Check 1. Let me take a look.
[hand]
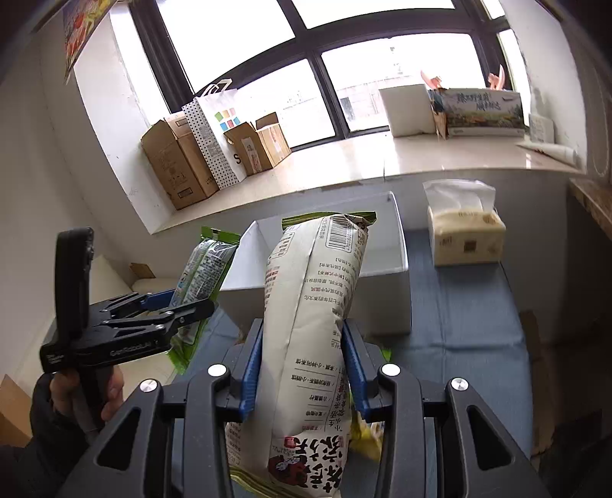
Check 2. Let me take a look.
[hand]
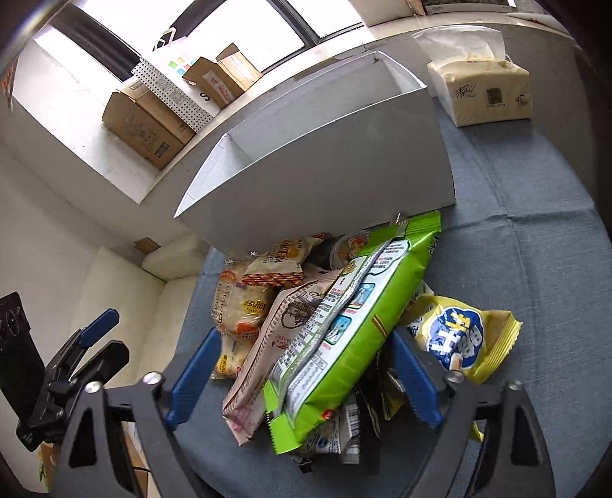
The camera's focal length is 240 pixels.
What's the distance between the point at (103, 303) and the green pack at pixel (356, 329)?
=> approx 131.0 centimeters
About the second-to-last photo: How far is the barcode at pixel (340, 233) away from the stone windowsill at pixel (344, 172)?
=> Roughly 44.2 centimeters.
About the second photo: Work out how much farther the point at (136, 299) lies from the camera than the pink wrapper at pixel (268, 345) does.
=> Depth difference is 86.1 centimeters.
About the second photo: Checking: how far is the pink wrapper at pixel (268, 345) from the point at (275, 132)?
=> ~32.9 centimeters
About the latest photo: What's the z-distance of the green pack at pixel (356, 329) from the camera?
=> Somewhere near 9.9 centimeters.
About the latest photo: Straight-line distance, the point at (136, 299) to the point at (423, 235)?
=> Roughly 133.4 centimeters in a straight line.
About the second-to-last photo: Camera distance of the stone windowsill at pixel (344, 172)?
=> Roughly 51.7 centimeters from the viewpoint.
